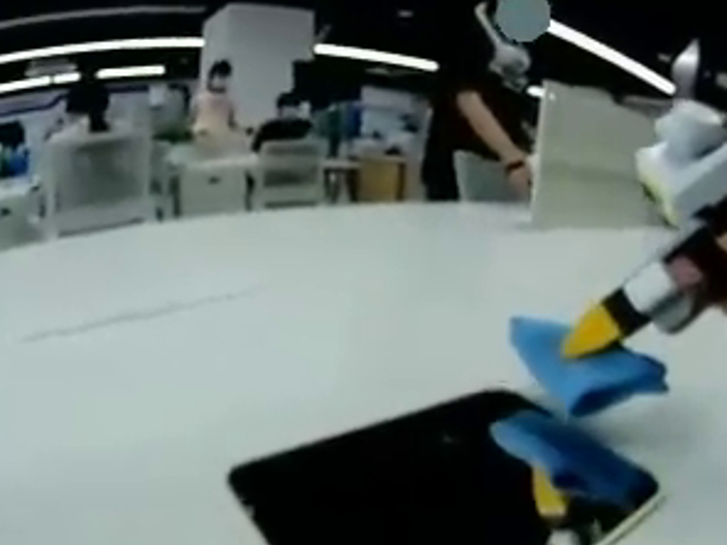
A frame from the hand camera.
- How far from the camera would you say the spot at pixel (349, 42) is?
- 5.27 m.
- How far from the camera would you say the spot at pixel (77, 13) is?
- 4.31 m.
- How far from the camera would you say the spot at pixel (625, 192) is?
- 1.37 m.
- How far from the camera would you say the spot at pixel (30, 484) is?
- 0.26 m.
